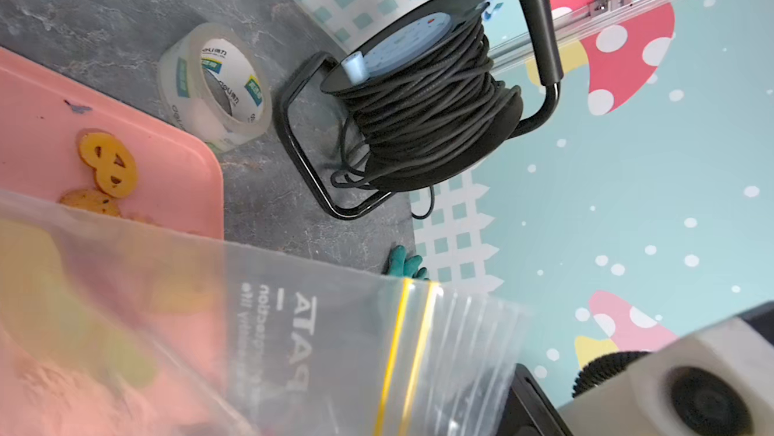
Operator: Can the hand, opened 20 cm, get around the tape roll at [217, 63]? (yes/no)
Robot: Yes
